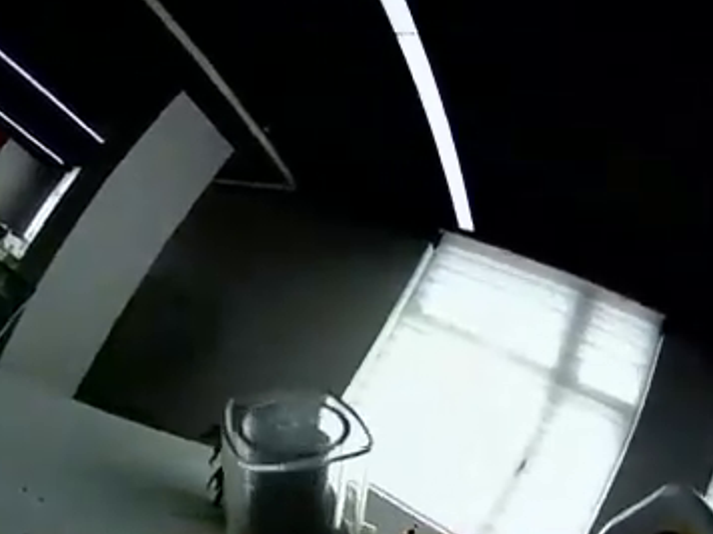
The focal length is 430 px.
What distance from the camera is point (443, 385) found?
8.349ft

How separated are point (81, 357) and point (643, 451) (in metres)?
3.808

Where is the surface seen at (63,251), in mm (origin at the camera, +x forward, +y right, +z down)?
(2319, -1910, -196)

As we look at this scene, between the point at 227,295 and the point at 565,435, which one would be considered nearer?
the point at 565,435

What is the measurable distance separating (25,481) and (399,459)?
87.50 inches

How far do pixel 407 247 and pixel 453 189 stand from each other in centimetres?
83.7

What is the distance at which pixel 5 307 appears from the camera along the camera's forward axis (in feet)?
5.081

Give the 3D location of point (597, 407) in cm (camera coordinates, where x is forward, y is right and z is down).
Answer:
(214.6, 148.4, 74.4)

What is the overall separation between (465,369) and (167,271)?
9.160 ft

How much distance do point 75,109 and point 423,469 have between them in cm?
529.0

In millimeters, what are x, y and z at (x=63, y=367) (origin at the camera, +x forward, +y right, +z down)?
(2459, -2112, 644)

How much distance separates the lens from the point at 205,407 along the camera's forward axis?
9.340 feet

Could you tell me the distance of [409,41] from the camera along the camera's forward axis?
160.6 centimetres

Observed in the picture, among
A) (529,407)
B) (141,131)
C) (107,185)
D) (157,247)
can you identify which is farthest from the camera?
(157,247)

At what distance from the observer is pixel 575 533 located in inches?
70.42

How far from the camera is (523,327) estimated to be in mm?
2571

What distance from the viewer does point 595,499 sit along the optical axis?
1.859m

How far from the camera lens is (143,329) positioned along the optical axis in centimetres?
340.1

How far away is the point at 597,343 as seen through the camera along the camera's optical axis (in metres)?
2.347

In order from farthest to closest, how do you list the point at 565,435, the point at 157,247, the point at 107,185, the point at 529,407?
the point at 157,247, the point at 107,185, the point at 529,407, the point at 565,435

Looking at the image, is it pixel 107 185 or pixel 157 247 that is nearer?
pixel 107 185

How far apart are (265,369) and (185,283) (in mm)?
1250

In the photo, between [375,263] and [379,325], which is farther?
[375,263]
